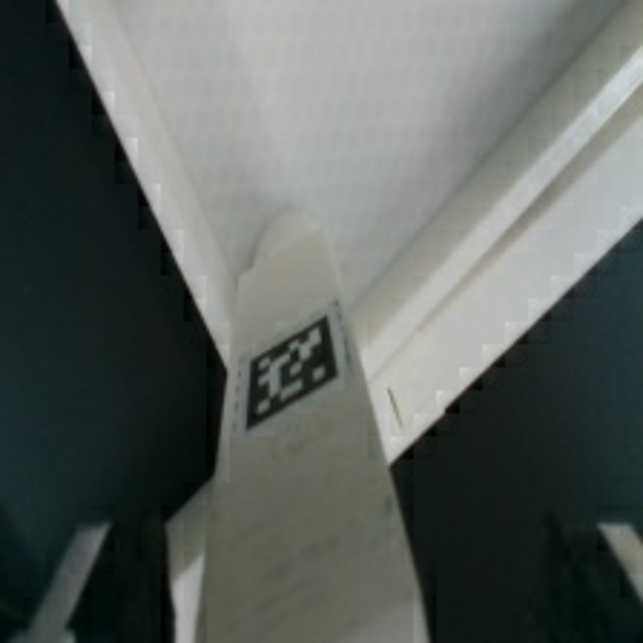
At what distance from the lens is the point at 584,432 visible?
0.214 metres

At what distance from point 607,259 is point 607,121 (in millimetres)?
51

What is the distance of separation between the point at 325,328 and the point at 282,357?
1.1 centimetres

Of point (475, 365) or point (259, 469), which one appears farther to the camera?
point (475, 365)

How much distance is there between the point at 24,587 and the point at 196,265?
0.412ft

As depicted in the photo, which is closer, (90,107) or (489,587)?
(90,107)

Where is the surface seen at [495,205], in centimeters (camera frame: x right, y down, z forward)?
(6.0, -2.2, 16.0)

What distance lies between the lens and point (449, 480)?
0.692 ft

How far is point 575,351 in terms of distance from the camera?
0.671 ft

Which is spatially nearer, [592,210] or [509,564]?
[592,210]

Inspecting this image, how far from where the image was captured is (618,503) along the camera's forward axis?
0.224m

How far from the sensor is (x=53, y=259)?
0.570 feet

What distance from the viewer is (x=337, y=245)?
0.183 m

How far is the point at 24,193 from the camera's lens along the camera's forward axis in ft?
0.551

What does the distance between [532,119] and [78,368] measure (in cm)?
18.6

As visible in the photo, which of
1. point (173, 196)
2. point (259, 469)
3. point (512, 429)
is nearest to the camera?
point (259, 469)

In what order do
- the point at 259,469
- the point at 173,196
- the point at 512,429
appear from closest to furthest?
the point at 259,469 → the point at 173,196 → the point at 512,429

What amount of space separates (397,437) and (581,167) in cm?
8.4

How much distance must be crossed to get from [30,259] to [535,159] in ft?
0.614

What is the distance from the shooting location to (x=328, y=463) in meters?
0.079

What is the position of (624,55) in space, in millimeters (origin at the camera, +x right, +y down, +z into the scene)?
(103, -51, 157)

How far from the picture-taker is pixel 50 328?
17.9 centimetres

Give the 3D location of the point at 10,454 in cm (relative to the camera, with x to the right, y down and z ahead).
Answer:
(-13.0, 3.2, 18.7)
